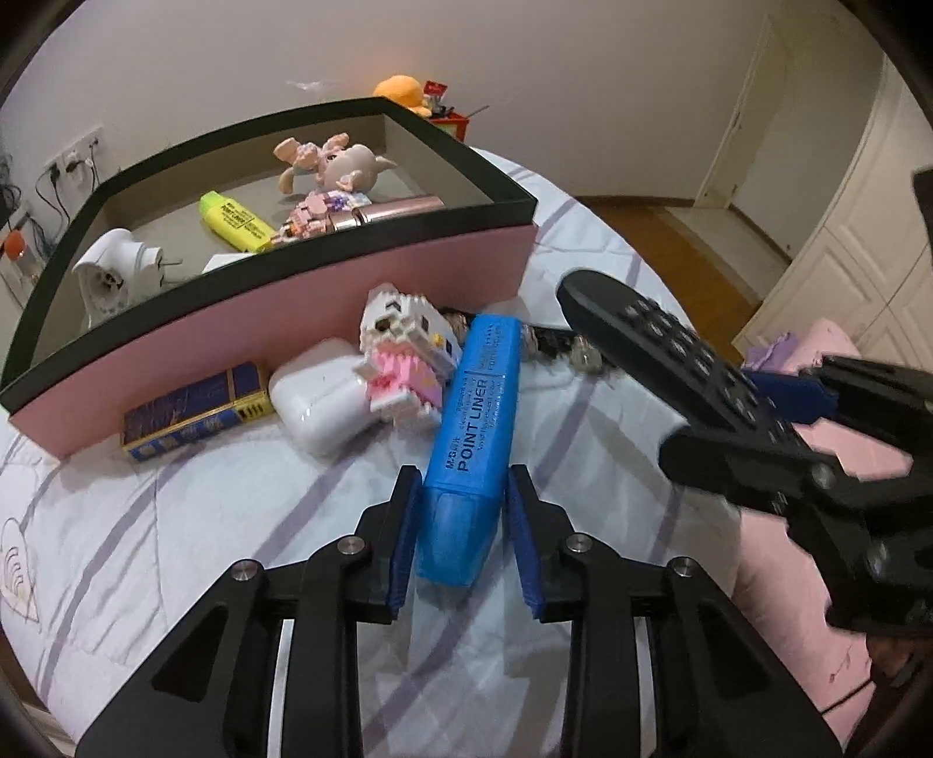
Query: Work out which of the yellow highlighter at [241, 227] and the storage box at [241, 301] is closer to the camera.
Result: The storage box is the nearer one.
Query: How much is the width of the blue highlighter at [465, 483]?
Result: 24 millimeters, roughly.
